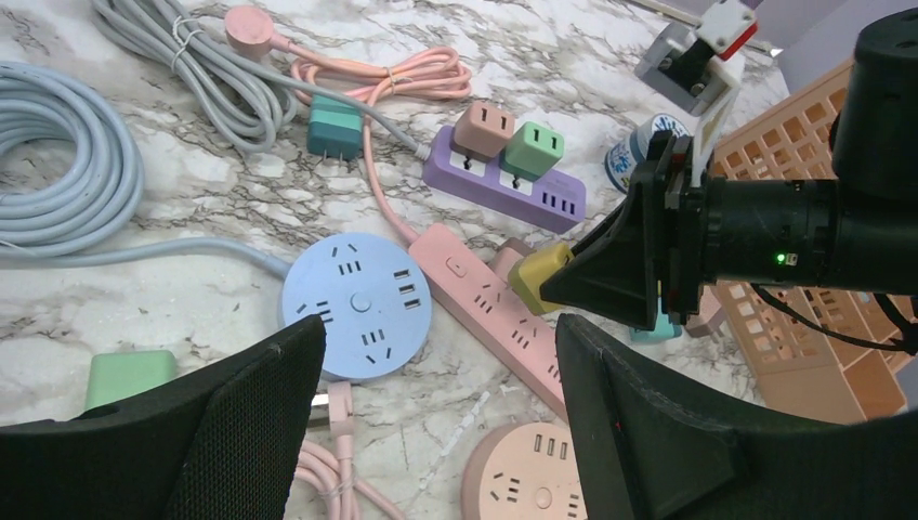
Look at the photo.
**Question:** If the image is read out row by row starting from the top, is the blue round socket hub reached after the green plug cube at (534,152)?
**Answer:** yes

**Question:** In image coordinates where y increases downward, which object has the bigger y value: the green plug cube at (534,152) or the blue round socket hub?
**Answer:** the blue round socket hub

**Question:** Rotate this picture by 180°. Which side is the green plug cube at (534,152) on relative to the blue round socket hub, right or left?
**Answer:** left

**Question:** In a mirror-image copy of the picture, is the green plug cube at (534,152) farther right than the blue round socket hub?
**Answer:** no

